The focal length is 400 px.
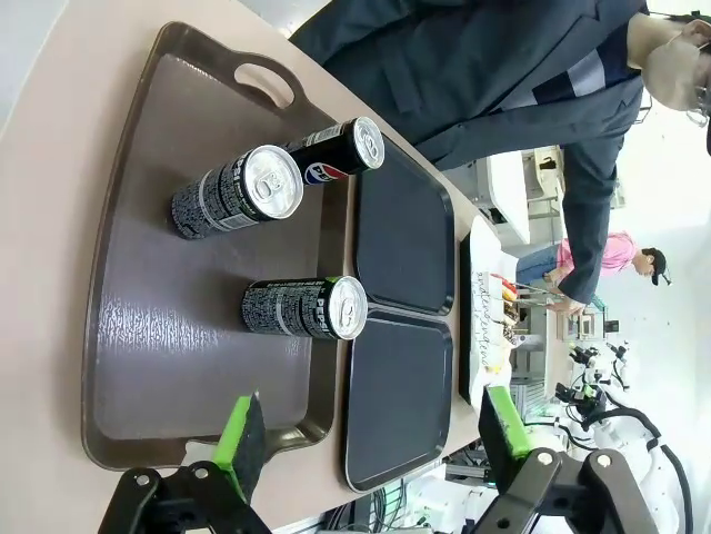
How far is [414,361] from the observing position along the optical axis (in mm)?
664

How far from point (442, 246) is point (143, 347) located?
612 mm

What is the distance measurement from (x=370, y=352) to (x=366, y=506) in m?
0.425

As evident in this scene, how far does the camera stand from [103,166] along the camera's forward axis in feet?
0.897

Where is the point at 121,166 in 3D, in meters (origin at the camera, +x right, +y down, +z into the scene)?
(-0.191, -0.087, 0.283)

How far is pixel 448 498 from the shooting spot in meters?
0.978

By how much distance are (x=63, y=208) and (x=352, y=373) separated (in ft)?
1.285

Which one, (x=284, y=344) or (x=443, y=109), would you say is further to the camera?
(x=443, y=109)

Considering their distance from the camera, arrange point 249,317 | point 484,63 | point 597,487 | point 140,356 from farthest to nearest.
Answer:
point 484,63
point 249,317
point 140,356
point 597,487

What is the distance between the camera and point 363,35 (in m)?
0.625

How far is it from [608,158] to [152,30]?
839 millimetres

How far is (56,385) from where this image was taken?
0.230 meters

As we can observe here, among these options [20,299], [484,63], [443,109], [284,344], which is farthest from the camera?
[443,109]

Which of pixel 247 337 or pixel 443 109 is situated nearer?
pixel 247 337

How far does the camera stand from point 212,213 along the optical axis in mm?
280

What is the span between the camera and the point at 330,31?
2.009 feet

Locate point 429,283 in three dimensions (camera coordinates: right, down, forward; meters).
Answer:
(0.134, 0.019, 0.725)

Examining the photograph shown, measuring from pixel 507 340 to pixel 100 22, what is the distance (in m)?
1.003

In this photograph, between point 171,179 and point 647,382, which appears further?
point 647,382

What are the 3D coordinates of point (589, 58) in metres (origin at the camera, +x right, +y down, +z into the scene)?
(0.405, -0.370, 0.545)

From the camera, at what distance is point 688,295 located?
261.7 cm

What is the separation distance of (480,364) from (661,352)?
3.095 metres

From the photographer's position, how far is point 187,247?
33.6cm
